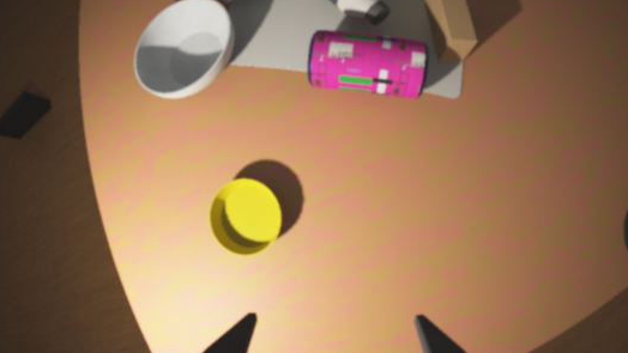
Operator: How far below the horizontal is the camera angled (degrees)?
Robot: 81°
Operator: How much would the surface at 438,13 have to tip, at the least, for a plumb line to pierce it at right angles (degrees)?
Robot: 89°
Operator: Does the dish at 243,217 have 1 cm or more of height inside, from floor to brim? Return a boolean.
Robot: true
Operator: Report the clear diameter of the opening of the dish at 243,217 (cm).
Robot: 8 cm
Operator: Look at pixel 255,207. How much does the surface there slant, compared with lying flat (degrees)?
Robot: 0°
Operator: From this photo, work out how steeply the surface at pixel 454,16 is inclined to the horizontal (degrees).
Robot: 0°
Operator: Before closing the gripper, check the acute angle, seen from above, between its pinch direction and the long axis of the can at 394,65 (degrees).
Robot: 6°
